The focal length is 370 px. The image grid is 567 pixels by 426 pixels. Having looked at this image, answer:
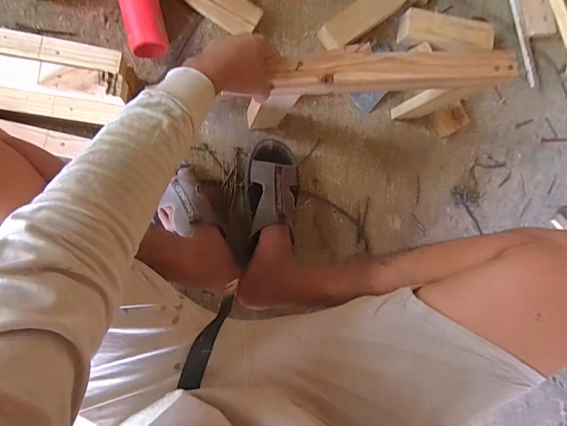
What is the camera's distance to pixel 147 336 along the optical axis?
15.27 inches

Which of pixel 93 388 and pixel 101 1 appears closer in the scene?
pixel 93 388

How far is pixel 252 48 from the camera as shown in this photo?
425 mm

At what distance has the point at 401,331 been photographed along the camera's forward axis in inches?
17.72

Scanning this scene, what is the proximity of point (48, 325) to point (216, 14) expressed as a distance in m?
0.658

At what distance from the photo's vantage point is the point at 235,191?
71.1cm

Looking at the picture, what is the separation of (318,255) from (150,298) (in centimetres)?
42.1

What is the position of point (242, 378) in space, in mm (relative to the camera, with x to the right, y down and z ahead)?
(-49, 189, 434)

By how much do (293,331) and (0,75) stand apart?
1.933 ft

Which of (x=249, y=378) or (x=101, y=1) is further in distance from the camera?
(x=101, y=1)

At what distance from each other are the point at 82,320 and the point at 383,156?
680 mm

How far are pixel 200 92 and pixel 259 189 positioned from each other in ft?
1.067

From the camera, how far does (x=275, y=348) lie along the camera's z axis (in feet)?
1.521

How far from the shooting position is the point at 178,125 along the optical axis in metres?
0.335

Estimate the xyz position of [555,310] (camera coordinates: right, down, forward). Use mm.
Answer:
(293, 103, 435)

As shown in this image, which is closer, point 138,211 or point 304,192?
point 138,211

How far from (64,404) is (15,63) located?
1.797 feet

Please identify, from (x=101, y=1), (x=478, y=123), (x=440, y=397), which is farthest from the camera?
(x=478, y=123)

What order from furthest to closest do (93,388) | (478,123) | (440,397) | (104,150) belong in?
(478,123), (440,397), (93,388), (104,150)

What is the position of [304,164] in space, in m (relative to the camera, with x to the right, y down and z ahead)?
(0.040, -0.101, 0.749)

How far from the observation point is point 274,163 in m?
0.663

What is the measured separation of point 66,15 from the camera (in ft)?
2.080

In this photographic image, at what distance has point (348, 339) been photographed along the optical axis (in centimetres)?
46.5
